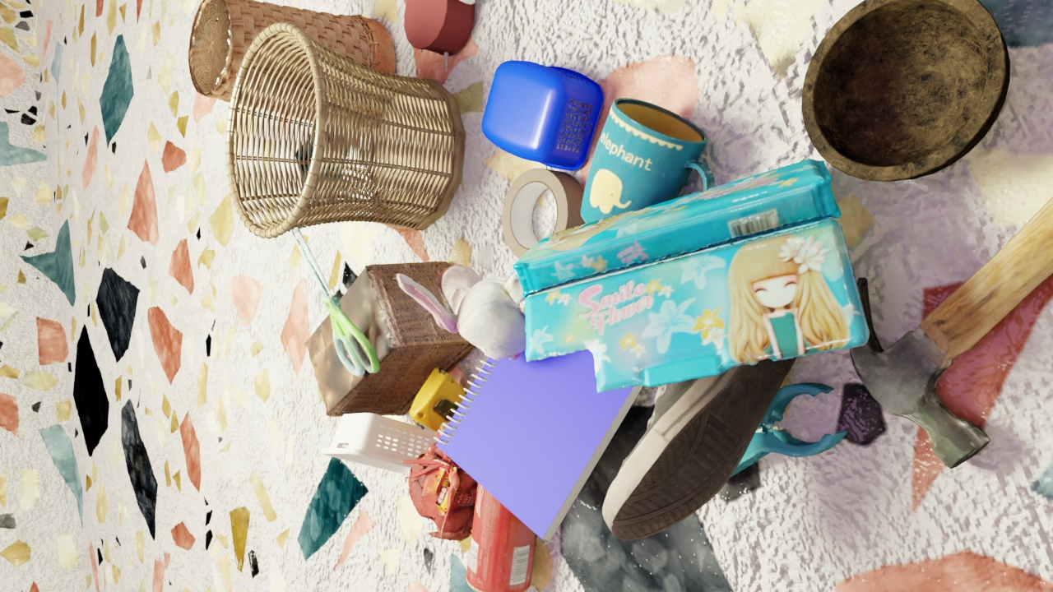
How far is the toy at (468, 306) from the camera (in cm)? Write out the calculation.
Endpoints: (395, 279), (524, 305)
Actual span ≈ 12.3 cm
Span in the image = sqrt((524 - 395)^2 + (305 - 279)^2) = 132 px
Focal length ≈ 750 px
Depth = focal length * actual span / span in the image = 750 * 12.3 / 132 = 69.9 cm
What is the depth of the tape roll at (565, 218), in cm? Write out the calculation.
Endpoints: (525, 171), (525, 252)
Actual span ≈ 8.1 cm
Span in the image = 252 - 171 = 81 px
Depth = focal length * actual span / span in the image = 750 * 8.1 / 81 = 75.0 cm
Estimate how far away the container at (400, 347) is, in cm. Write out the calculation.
Endpoints: (307, 346), (474, 347)
Actual span ≈ 19.5 cm
Span in the image = sqrt((474 - 307)^2 + (347 - 346)^2) = 167 px
Depth = focal length * actual span / span in the image = 750 * 19.5 / 167 = 87.6 cm
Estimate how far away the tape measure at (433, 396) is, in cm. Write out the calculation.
Endpoints: (451, 374), (418, 424)
Actual span ≈ 6.8 cm
Span in the image = sqrt((451 - 418)^2 + (424 - 374)^2) = 60 px
Depth = focal length * actual span / span in the image = 750 * 6.8 / 60 = 85.0 cm
